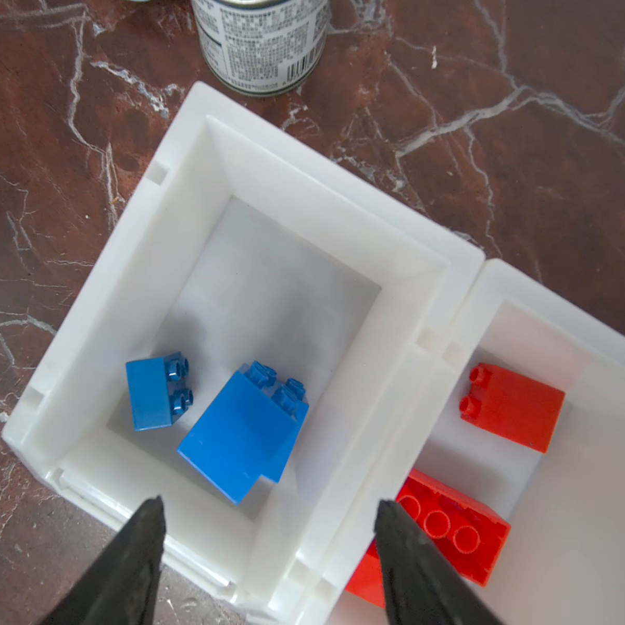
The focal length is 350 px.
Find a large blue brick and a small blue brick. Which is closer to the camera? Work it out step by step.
Large blue brick: pixel (243, 433), depth: about 13.9 cm
Small blue brick: pixel (151, 395), depth: about 17.1 cm
Depths: 13.9 < 17.1
Answer: large blue brick
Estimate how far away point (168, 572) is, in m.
0.204
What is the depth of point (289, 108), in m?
0.207
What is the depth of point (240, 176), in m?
0.166
